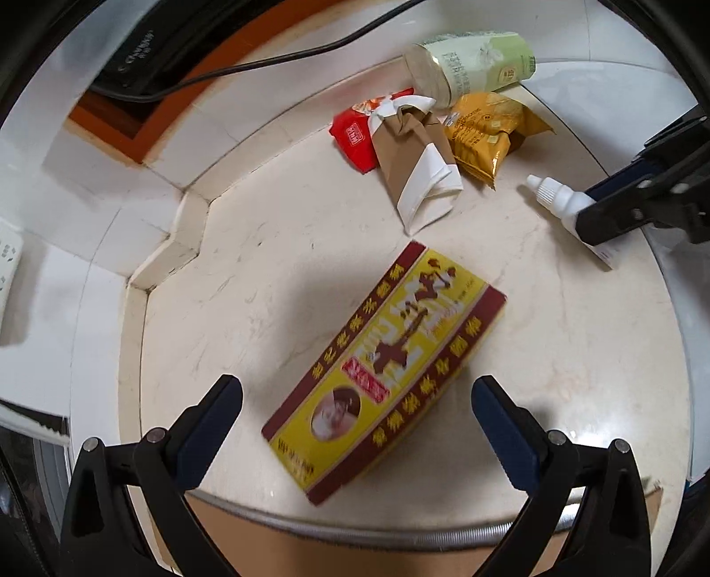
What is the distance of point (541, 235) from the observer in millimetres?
124

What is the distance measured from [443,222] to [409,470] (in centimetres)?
14.2

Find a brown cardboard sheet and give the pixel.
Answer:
[319,555]

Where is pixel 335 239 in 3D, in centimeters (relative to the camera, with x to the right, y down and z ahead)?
(-1.3, -4.3, 18.9)

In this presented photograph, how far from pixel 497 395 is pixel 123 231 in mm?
379

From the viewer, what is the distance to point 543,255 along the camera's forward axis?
12.1 cm

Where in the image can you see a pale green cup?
[477,65]

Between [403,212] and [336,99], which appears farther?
[336,99]

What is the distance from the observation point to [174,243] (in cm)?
26.0

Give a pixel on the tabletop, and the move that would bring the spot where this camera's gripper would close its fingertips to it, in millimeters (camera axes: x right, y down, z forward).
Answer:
[248,289], offset (-88, -44, 86)

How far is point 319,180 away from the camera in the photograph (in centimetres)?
21.8

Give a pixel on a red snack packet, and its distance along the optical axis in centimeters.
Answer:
(355, 136), 18.7 centimeters

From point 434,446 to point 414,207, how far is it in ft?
0.407

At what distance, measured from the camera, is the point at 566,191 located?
0.104m

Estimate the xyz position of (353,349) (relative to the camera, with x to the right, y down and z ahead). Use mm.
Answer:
(0, 23, 127)

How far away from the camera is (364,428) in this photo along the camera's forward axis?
4.42 inches

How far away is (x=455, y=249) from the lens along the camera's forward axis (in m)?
0.146

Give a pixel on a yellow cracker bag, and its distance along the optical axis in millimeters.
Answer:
[493, 129], 120 millimeters

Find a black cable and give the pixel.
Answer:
(274, 60)

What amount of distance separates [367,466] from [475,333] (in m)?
0.075

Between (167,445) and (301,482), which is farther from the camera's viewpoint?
(301,482)

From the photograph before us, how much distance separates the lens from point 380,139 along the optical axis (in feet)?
0.492

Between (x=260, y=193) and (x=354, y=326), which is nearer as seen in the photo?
(x=354, y=326)
